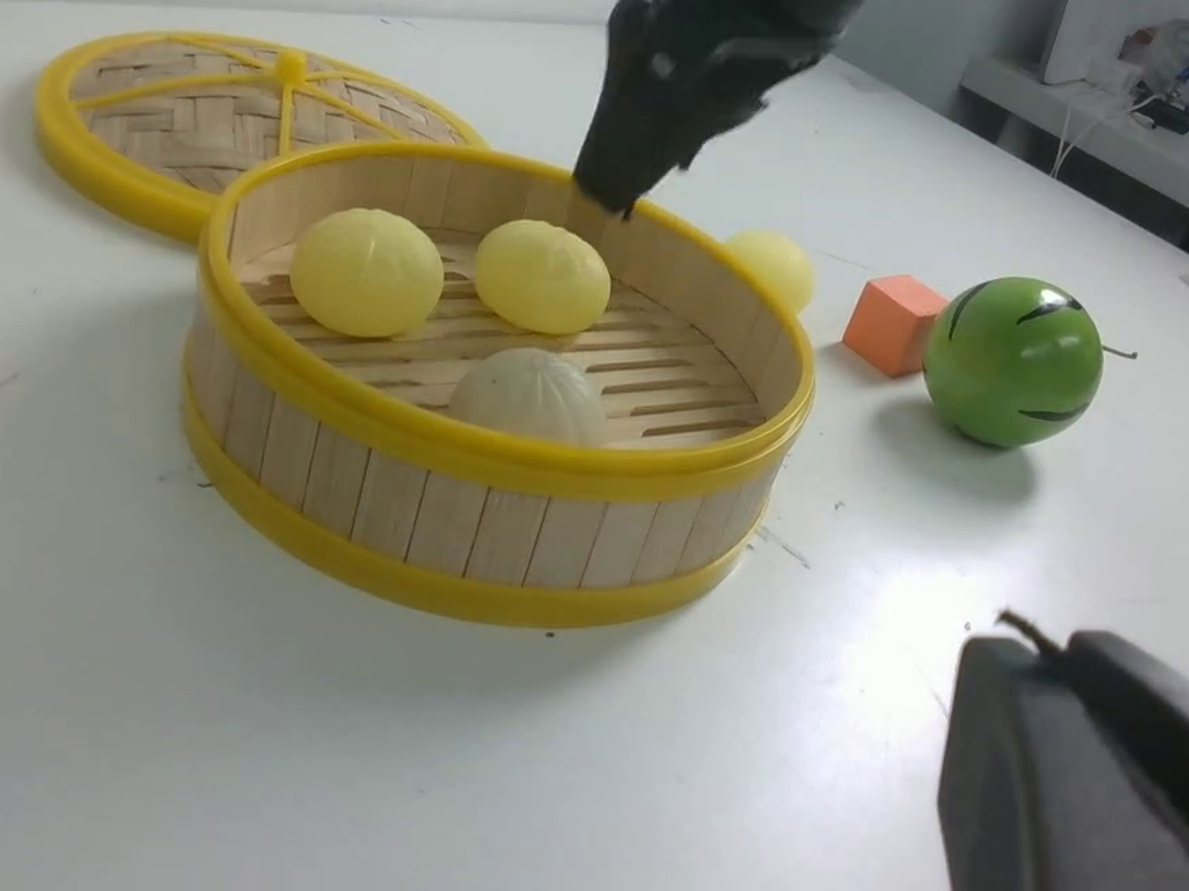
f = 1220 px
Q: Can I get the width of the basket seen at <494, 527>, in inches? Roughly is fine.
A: 8 in
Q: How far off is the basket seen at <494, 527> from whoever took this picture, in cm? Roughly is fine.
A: 36 cm
